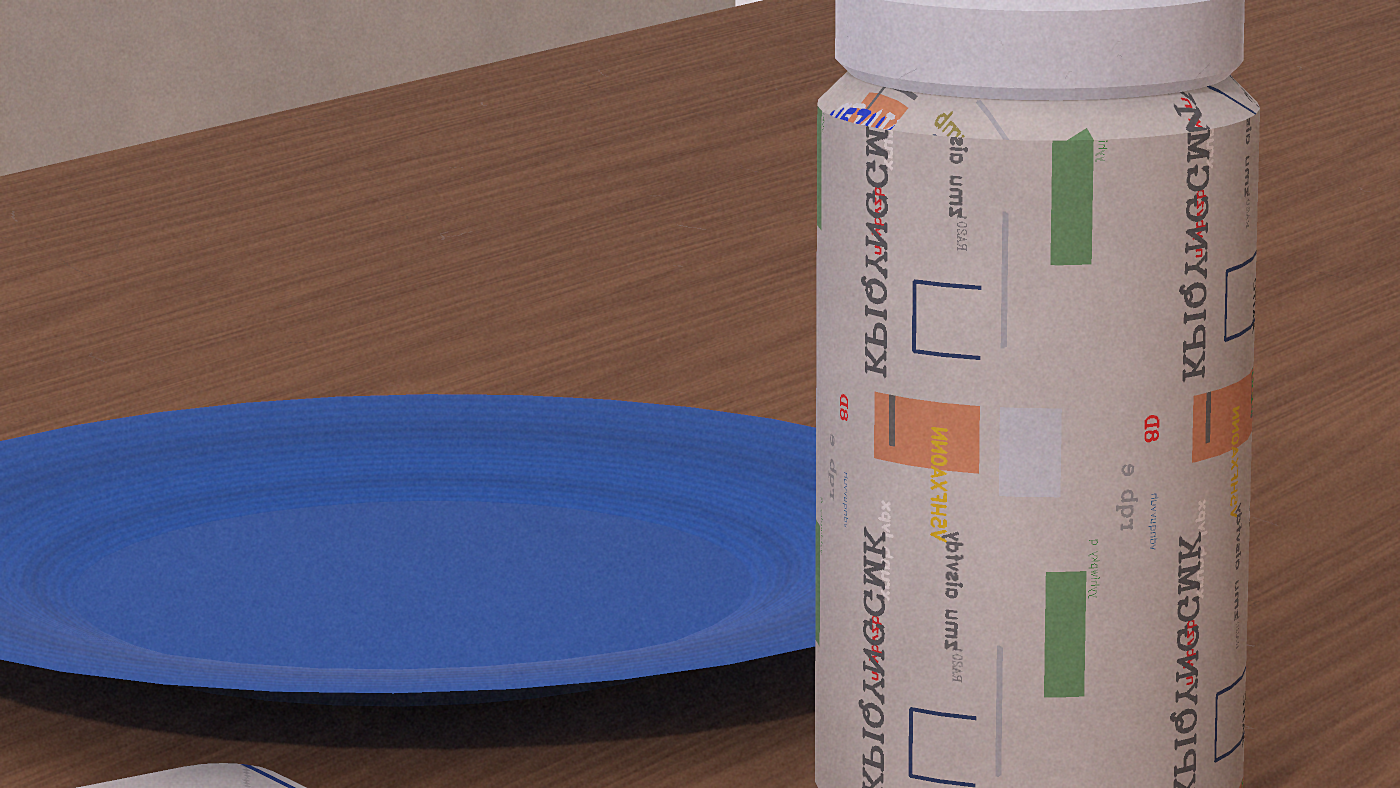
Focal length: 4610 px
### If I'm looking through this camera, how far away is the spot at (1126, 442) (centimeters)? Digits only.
66.2

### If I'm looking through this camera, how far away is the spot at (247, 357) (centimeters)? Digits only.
103.0

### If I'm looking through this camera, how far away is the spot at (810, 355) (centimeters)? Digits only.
103.1

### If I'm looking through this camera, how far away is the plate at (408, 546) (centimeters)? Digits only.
84.1

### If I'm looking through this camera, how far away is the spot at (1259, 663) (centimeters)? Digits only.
78.8

